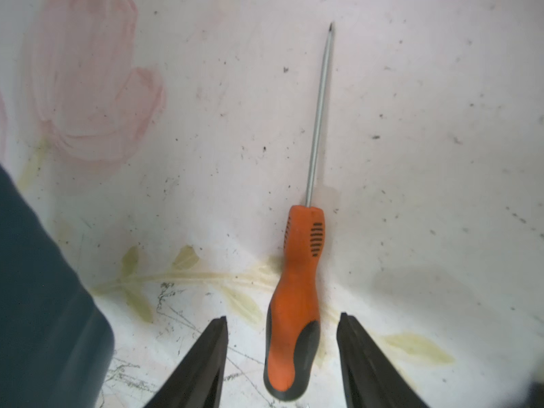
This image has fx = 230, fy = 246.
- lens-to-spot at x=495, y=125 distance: 8.4 cm
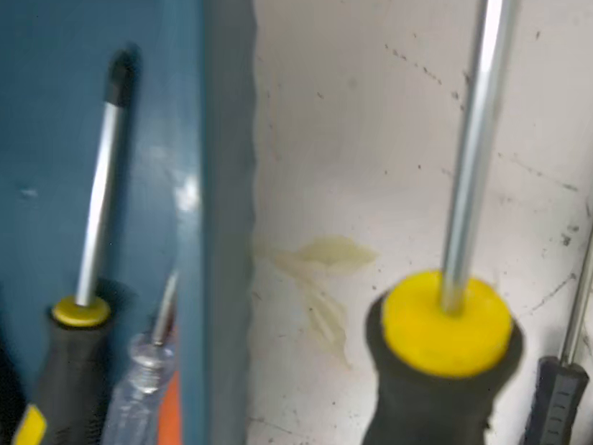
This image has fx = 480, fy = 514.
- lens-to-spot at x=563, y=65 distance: 14.0 cm
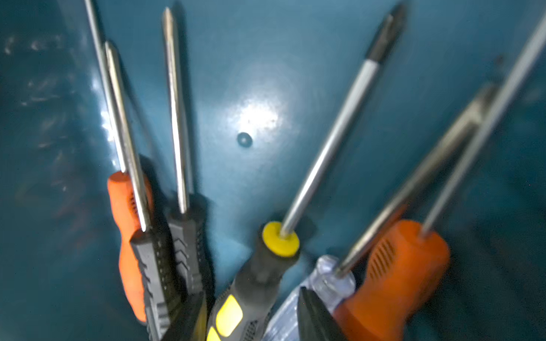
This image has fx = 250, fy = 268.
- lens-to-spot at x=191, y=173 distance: 10.3 cm
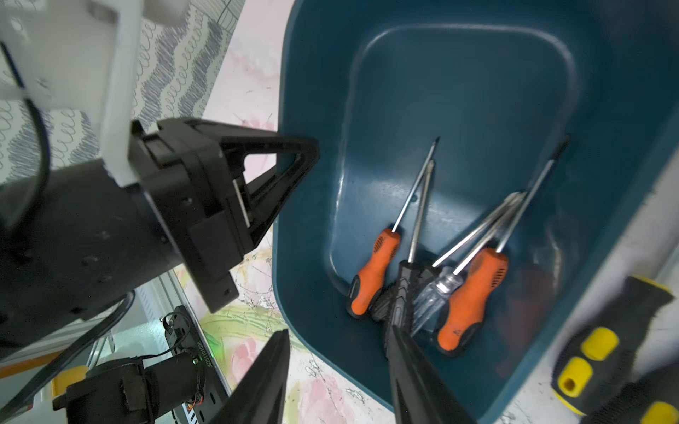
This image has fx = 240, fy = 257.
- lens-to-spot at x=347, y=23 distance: 16.1 cm
